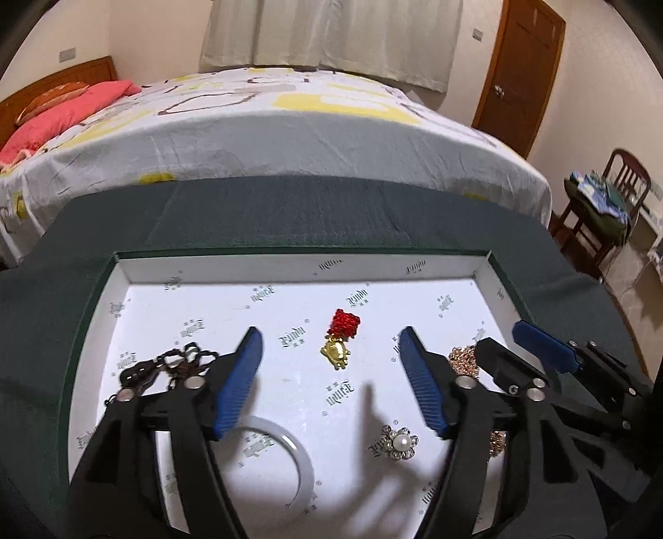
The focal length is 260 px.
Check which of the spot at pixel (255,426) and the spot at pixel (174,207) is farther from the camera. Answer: The spot at pixel (174,207)
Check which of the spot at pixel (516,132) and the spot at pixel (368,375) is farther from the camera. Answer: The spot at pixel (516,132)
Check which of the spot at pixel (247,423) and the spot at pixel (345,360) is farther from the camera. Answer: The spot at pixel (345,360)
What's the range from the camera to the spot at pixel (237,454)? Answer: About 10.7 centimeters
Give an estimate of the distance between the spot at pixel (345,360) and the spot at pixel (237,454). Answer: About 9.1 centimeters
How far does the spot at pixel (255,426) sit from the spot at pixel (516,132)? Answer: About 261.1 centimeters
